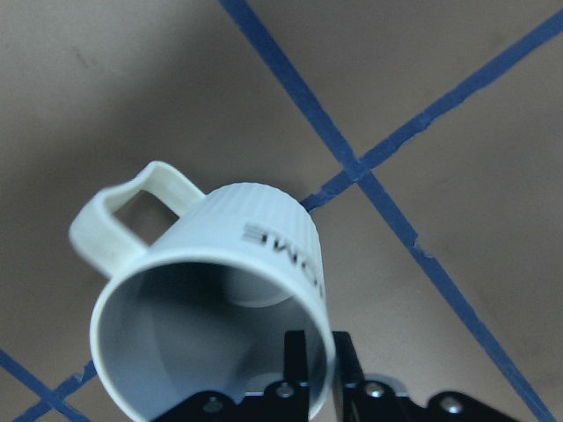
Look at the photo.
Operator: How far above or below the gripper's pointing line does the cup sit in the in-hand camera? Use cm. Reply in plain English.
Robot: In the end effector's frame, the cup's up/down displacement from the approach line is 0.5 centimetres up.
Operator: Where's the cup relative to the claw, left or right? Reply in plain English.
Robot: To line up with the cup, the gripper must shift left.
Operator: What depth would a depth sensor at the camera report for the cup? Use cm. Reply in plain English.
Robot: Measured from the camera, the cup is 19.4 centimetres away.
